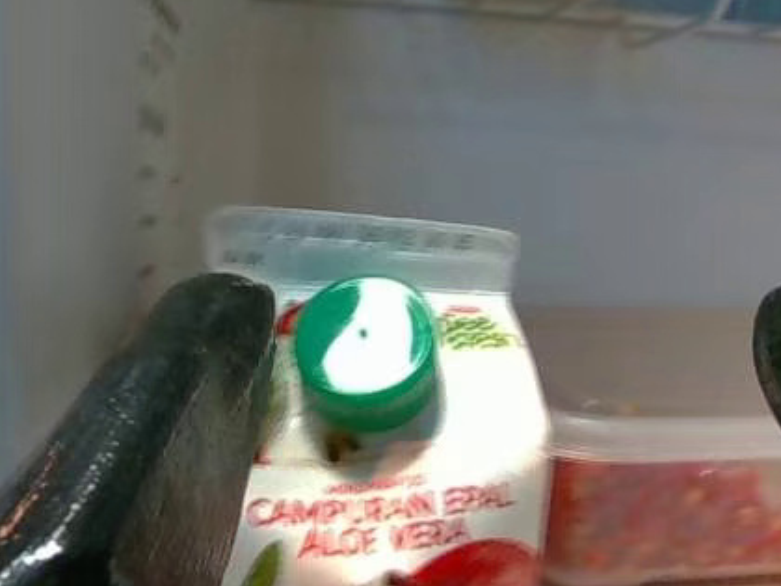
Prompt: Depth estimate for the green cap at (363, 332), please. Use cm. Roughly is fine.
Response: 13 cm

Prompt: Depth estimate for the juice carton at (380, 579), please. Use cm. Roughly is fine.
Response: 13 cm

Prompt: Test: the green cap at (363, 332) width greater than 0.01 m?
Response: Yes

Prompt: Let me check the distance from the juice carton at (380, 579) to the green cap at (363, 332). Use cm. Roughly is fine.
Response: 4 cm

